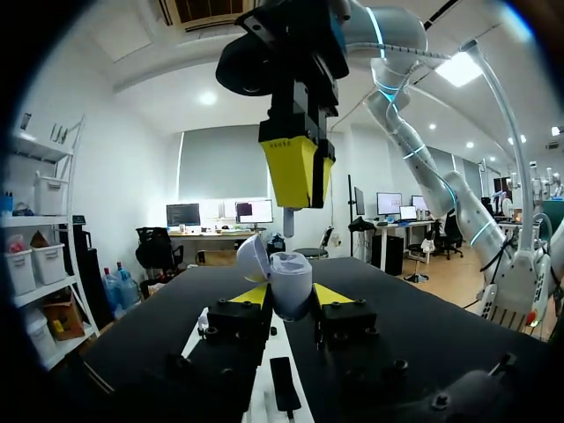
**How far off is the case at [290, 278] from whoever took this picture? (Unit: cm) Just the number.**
10

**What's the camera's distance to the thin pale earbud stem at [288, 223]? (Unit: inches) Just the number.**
5

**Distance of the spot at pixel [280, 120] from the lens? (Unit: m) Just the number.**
0.09

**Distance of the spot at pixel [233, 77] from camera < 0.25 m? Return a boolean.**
true

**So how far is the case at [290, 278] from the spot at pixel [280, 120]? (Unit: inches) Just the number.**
3

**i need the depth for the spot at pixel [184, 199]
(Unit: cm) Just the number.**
269

